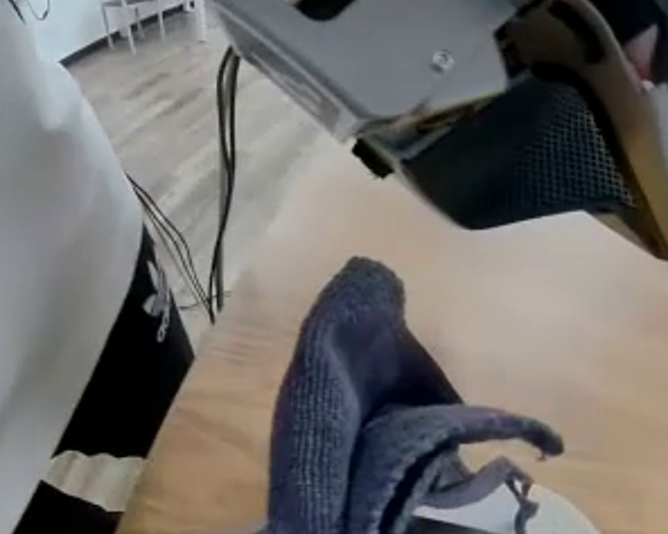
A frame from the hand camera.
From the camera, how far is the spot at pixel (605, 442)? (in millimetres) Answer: 140 mm
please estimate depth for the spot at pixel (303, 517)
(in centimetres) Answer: 6.6 cm
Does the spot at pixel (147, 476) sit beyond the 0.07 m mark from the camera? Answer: Yep
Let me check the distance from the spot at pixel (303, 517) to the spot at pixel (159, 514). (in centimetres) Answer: 8.4 cm
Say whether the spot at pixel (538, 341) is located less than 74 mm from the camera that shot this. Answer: Nope
